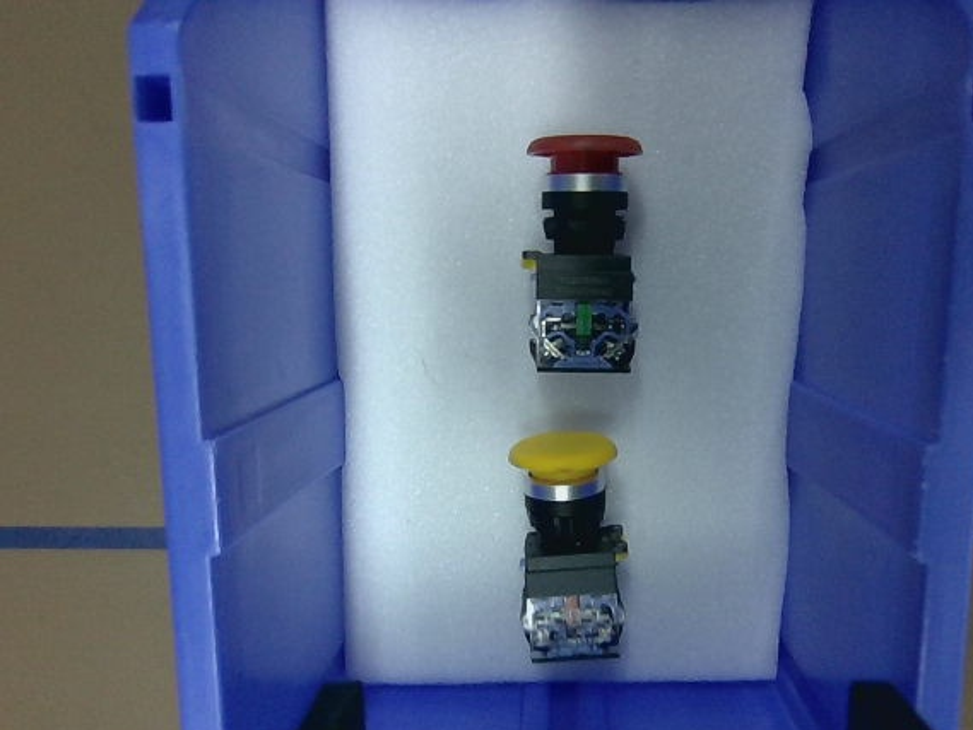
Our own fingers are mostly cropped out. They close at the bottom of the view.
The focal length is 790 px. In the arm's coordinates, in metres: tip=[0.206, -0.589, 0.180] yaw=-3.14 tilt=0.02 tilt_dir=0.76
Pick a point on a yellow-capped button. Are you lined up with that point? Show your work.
Yellow-capped button: at (568, 457)
Going straight down, the gripper lands at: (592, 531)
Error right in the picture ≈ -0.008 m
Error up in the picture ≈ 0.027 m
Picture right, in the arm's axes = (cos(yaw), sin(yaw)) = (cos(-3.14), sin(-3.14)) = (-1.000, -0.002)
Picture up, in the arm's axes = (-sin(yaw), cos(yaw)) = (0.002, -1.000)
Move = error right · picture right + error up · picture up = -0.008 · (-1.000, -0.002) + 0.027 · (0.002, -1.000) = (0.008, -0.027) m
Goal = tip + move = (0.206, -0.589) + (0.008, -0.027) = (0.214, -0.616) m
Length of the move = √(0.008² + (-0.027)²) = 0.028 m
Lined up (within 0.02 m)? 0.028 ≥ 0.02, so no
